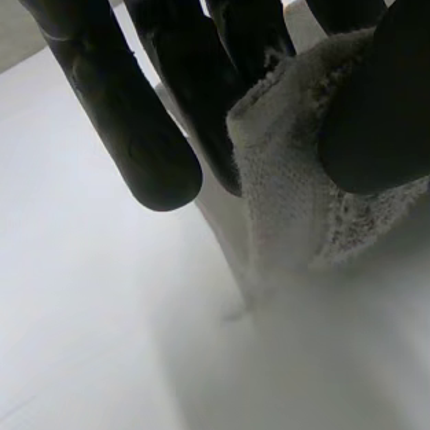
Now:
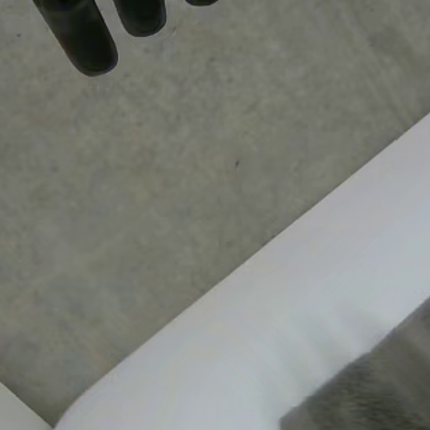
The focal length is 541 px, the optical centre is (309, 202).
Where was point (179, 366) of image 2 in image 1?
[33, 91]
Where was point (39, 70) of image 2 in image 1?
out of view
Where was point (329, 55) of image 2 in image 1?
out of view
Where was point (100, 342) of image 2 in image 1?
out of view
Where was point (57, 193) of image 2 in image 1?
out of view
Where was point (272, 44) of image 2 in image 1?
out of view
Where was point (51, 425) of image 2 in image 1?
out of view
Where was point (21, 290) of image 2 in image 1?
out of view
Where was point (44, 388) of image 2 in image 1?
out of view
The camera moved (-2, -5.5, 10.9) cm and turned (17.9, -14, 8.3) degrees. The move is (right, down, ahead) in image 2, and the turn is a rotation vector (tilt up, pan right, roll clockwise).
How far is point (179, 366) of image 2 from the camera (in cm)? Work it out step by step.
Match in image 1: (33, 91)
Lens distortion: small
Corrected for the turn = (33, 91) rotated by (-17.9, 14, -8.3) degrees = (185, 292)
Parallax in y = 292 - 366 = -74 px
Pixels from centre = 292 - 202 = 90 px
Depth = (focal length × move down - pixels from centre × move ahead) / parallax = (541 × (-5.5) - 90 × 10.9) / (-74) = (-2975.5 - 981) / (-74) = -3956.5 / (-74) = 53.5 cm
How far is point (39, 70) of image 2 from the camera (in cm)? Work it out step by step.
Match in image 1: out of view, so can't triangulate
Depth ≈ 56.2 cm
